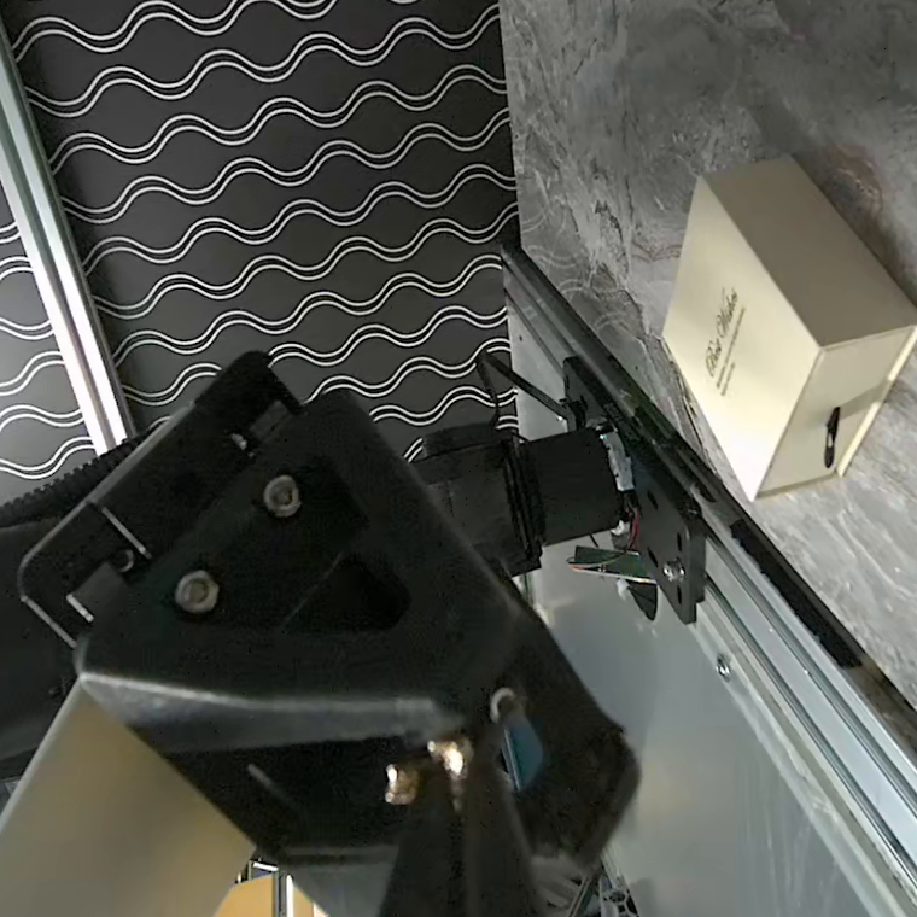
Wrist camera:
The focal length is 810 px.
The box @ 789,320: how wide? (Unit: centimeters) 8.4 cm.
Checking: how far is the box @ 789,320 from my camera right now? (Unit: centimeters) 24.4 cm.
